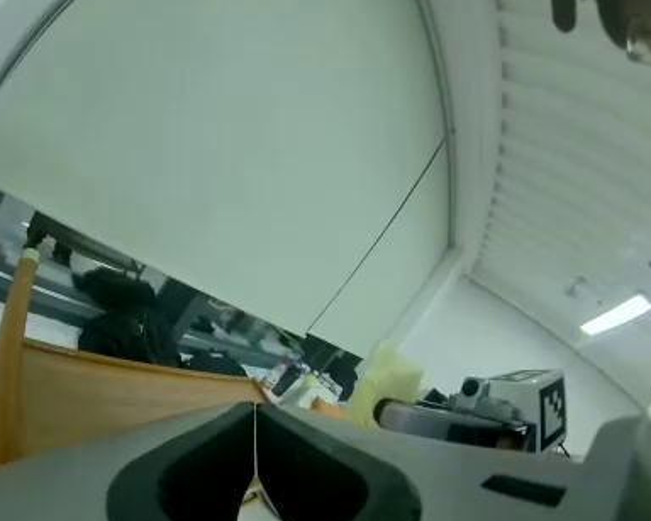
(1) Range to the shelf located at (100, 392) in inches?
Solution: 10.7
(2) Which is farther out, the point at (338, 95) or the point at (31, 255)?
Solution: point at (338, 95)
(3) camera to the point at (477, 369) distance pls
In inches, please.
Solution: 129.5
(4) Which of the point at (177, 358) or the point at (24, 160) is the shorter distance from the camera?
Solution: point at (24, 160)
